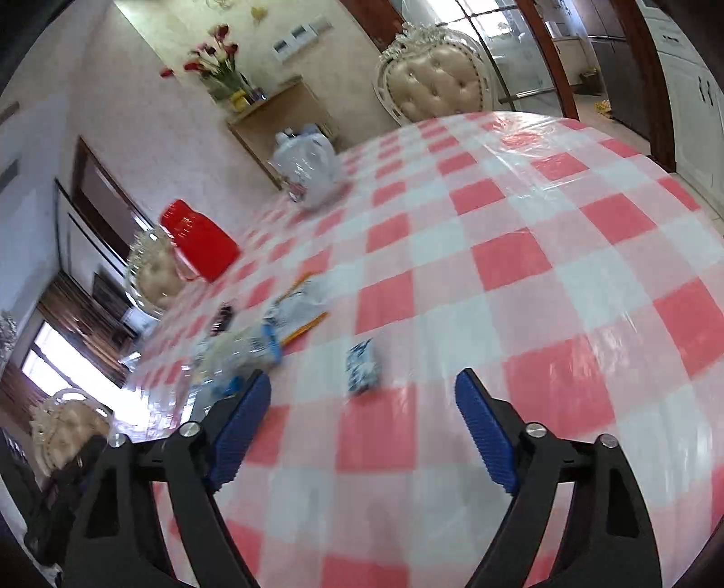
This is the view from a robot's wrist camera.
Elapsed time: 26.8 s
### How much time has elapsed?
26.8 seconds

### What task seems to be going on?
The gripper seems to be reaching for a small item on a checkered table.

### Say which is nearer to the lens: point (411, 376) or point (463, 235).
point (411, 376)

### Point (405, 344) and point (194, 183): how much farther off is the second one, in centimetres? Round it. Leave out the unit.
102

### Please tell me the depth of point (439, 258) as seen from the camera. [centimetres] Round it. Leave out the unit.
24

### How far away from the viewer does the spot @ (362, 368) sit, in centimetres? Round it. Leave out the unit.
18

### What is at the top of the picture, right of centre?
It is an ornate chair with a cream, button-tufted back.

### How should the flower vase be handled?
Hold it upright and move it gently so that it doesn't tip and the flowers aren't damaged.

